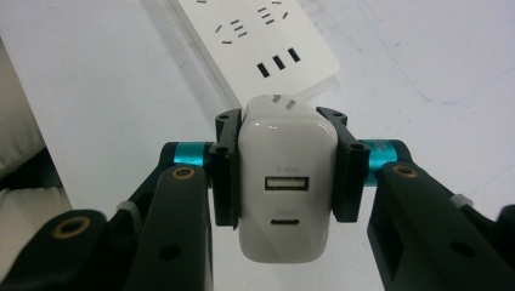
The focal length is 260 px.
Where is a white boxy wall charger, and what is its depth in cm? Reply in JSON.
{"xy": [288, 137], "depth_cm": 8.8}
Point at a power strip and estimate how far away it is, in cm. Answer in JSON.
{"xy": [265, 51], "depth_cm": 20.0}
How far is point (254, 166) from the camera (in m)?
0.091
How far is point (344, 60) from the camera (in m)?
0.240
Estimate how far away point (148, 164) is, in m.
0.207
